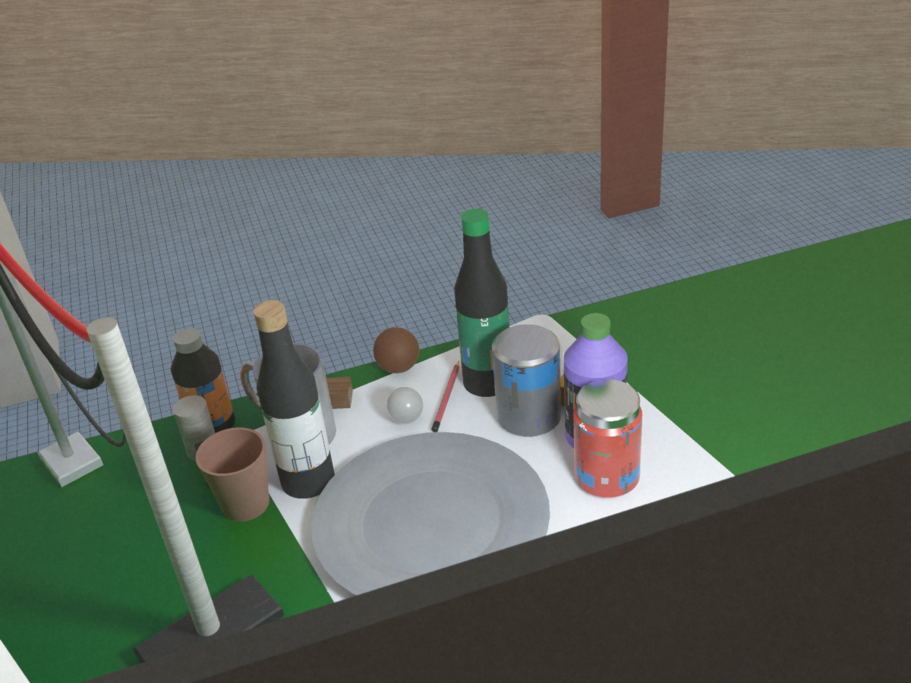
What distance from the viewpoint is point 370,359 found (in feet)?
9.204

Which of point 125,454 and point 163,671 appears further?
point 125,454

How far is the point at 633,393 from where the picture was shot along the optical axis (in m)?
1.047

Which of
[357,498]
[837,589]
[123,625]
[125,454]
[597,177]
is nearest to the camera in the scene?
[837,589]

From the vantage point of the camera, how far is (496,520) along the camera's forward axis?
1.070 m

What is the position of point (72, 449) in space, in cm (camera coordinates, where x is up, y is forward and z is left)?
(-12.4, 118.8, 43.8)

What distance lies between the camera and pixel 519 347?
1.125 meters

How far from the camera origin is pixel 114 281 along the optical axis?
10.568 feet

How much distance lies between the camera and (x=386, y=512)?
1.091 metres

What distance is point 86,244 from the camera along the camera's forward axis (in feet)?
11.213

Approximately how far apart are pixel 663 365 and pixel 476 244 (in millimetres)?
296

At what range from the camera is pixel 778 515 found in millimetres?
560

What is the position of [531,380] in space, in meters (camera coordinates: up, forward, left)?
(-0.042, 1.117, -0.082)

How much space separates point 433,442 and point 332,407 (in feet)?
0.483

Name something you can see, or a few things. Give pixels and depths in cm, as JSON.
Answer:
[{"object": "jar", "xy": [607, 438], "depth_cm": 103.1}, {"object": "plate", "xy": [424, 508], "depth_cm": 109.1}]

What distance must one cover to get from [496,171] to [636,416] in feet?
8.694

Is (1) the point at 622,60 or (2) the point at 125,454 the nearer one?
(2) the point at 125,454

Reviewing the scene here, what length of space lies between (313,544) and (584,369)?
1.083ft
